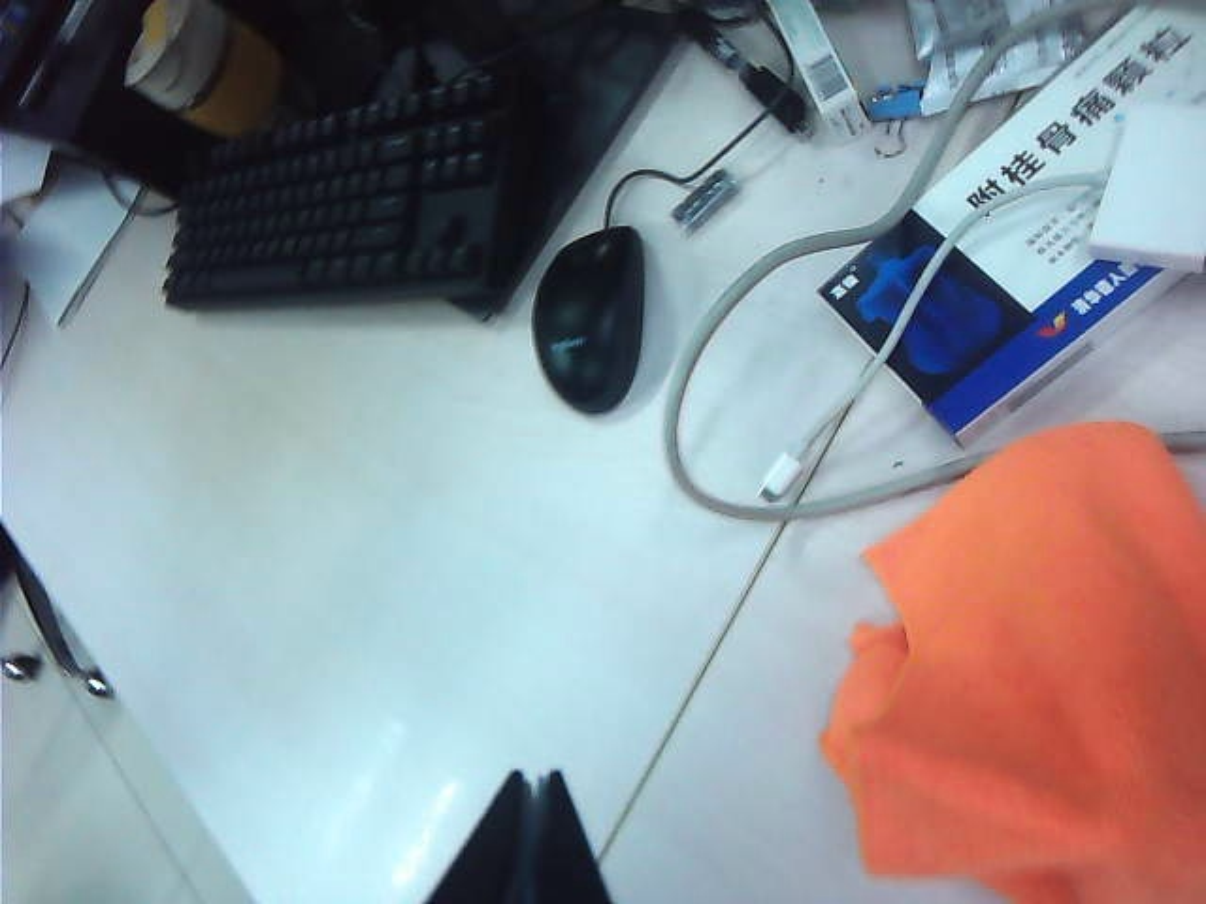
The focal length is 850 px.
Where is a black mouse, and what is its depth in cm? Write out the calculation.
Pixel: (588, 315)
Opposite edges: (588, 236), (588, 413)
Size in pixels = 413 - 236 = 177 px
Physical size ≈ 10.2 cm
Distance = focal length · physical size / size in pixels = 850 · 10.2 / 177 = 49.0 cm
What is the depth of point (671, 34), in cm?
51.5
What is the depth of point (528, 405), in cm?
50.5
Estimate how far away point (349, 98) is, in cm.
64.6
